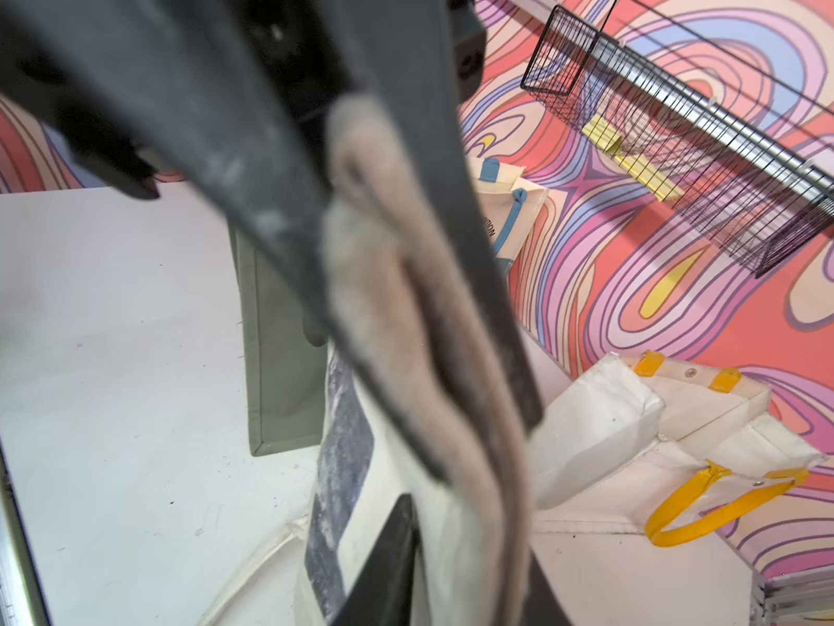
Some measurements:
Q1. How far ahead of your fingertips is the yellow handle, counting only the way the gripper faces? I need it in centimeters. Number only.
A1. 21.4

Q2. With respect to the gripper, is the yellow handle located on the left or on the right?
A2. right

